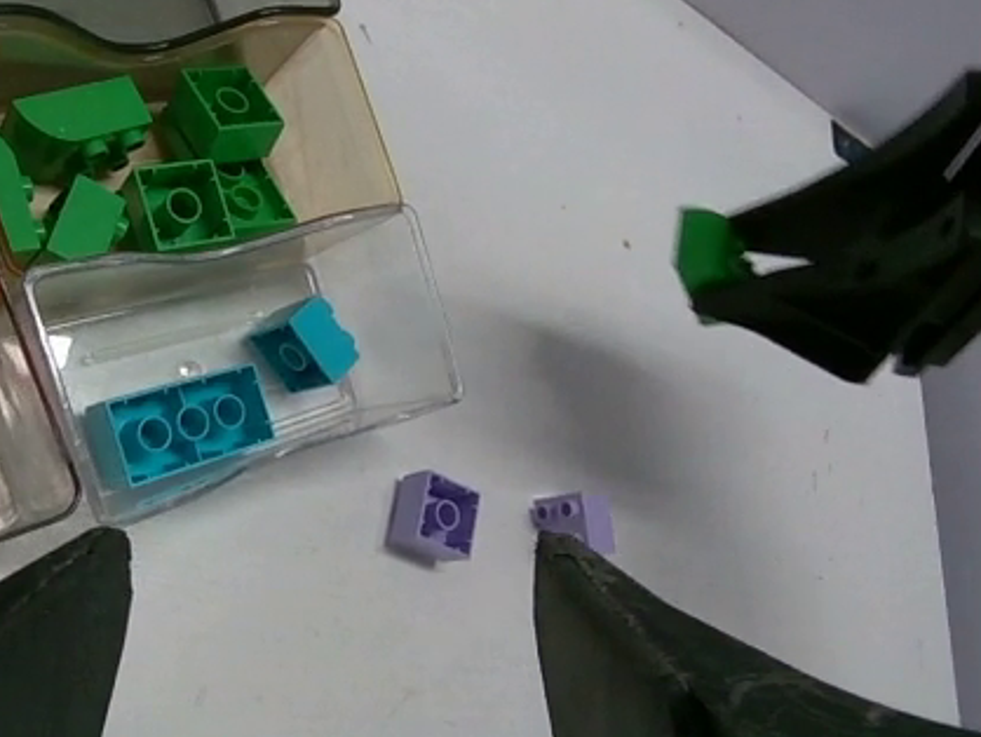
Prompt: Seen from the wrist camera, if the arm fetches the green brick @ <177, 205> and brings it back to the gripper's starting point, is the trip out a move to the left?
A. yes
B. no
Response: A

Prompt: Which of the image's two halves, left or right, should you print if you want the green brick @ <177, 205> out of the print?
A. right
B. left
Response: A

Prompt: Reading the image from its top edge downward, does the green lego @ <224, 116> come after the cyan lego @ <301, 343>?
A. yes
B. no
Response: B

